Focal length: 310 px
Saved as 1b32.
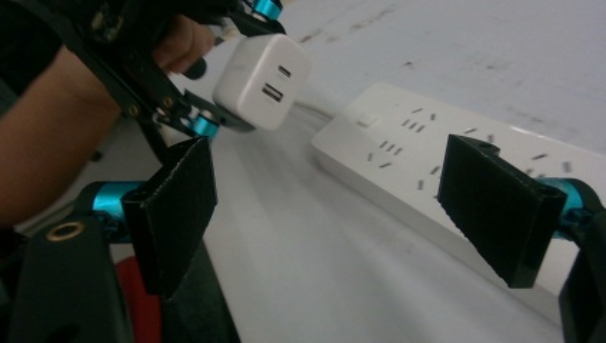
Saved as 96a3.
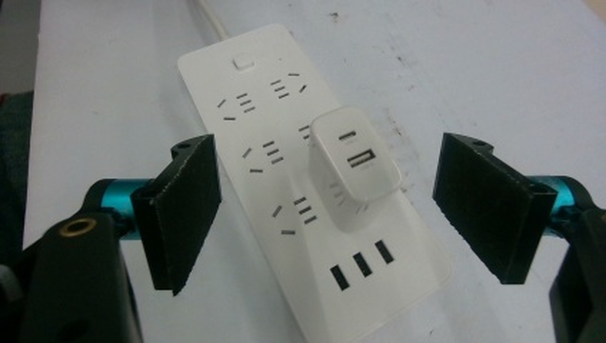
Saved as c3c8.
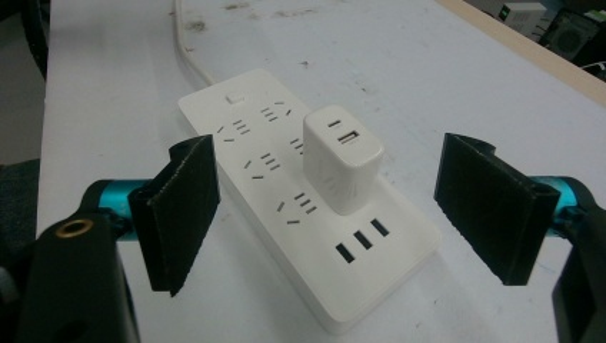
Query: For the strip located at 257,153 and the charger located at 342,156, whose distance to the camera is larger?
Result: The strip
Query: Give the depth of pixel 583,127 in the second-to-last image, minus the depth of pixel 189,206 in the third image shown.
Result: 0.149 m
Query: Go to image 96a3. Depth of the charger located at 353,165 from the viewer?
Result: 0.134 m
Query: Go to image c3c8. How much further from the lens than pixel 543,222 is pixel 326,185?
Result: 0.111 m
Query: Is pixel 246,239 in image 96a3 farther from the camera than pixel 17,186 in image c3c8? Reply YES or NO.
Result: NO
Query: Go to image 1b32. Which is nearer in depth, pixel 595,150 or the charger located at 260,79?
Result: The charger located at 260,79
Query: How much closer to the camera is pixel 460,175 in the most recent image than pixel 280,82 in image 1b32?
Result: 0.070 m
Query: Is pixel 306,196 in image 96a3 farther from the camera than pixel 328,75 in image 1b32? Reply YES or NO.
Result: NO
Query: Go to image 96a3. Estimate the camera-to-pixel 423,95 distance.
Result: 0.251 m
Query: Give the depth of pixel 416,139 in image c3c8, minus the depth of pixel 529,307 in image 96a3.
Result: 0.095 m
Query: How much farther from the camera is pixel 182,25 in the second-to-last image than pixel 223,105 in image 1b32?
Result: 0.105 m
